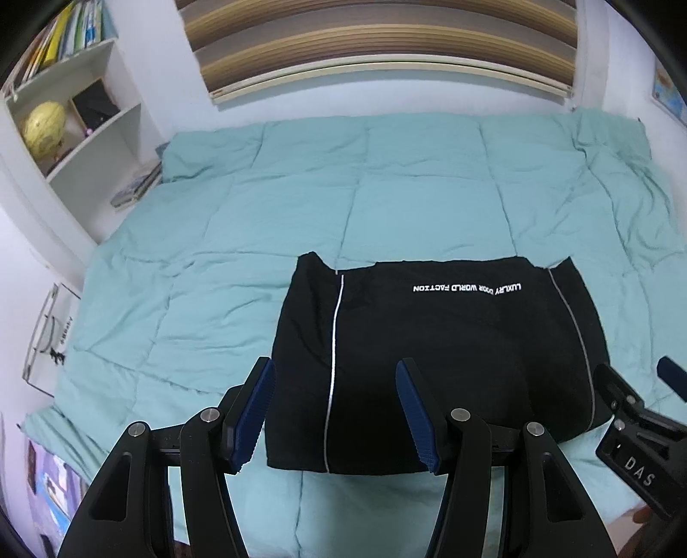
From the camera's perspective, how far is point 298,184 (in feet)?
2.075

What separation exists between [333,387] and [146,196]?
98.0cm

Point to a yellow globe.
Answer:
(43, 129)

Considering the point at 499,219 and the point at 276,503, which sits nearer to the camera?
the point at 276,503

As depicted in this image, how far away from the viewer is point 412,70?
65.1 cm

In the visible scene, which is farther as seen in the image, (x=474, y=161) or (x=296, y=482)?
(x=474, y=161)

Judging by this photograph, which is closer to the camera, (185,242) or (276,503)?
(276,503)

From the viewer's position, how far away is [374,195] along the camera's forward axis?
58.7cm

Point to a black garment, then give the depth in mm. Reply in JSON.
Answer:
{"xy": [438, 352], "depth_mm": 337}

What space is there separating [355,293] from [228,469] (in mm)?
349

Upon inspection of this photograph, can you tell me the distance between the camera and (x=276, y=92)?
755 millimetres

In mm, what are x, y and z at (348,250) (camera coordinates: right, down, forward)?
(19, -72, 515)

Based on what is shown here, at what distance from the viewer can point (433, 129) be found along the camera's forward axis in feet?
2.291

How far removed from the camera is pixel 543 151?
0.558 m

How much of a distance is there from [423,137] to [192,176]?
78.9 centimetres

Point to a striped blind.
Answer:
(378,43)

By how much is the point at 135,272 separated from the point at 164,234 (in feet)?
0.450

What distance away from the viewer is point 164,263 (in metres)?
0.556

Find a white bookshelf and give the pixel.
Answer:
(82, 125)

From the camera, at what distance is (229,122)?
33.47 inches

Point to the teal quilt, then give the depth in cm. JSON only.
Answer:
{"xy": [266, 223], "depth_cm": 57.1}

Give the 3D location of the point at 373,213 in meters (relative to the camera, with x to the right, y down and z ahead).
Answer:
(0.077, -0.163, 0.558)
